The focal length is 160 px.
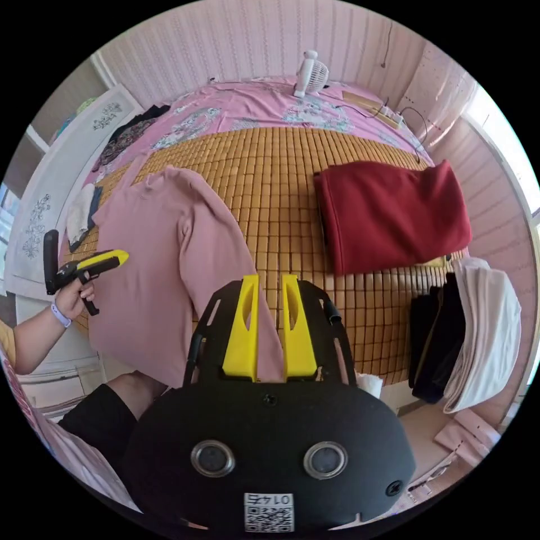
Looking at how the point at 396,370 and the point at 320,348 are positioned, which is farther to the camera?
the point at 396,370

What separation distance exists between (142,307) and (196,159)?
44.8 centimetres

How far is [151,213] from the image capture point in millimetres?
343

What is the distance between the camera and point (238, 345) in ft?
0.223

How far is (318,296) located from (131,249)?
0.485 metres

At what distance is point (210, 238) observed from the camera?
309 millimetres

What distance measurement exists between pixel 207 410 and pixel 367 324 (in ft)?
1.023

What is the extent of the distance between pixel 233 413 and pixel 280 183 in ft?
1.315

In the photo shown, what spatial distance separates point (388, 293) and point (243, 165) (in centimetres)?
46.5

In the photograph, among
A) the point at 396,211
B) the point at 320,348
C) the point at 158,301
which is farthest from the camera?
the point at 158,301

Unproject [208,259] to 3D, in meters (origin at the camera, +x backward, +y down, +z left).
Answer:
(-0.304, -0.032, 0.126)

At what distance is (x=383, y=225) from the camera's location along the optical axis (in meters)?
0.212

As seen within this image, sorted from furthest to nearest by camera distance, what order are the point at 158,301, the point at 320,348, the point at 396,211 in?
the point at 158,301
the point at 396,211
the point at 320,348

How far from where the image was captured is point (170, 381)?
0.861 feet

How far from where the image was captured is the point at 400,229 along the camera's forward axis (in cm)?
19.7

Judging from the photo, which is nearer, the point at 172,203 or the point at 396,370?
the point at 396,370

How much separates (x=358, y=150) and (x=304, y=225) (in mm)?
355

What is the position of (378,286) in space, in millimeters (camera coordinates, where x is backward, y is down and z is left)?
(-277, 23, -218)

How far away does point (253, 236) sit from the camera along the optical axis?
0.316 meters

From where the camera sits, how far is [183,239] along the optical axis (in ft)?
1.020

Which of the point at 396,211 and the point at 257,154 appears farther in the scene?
the point at 257,154

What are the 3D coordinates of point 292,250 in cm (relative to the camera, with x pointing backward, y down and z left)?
(-30.5, -4.9, -4.2)

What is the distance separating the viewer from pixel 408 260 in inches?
8.10
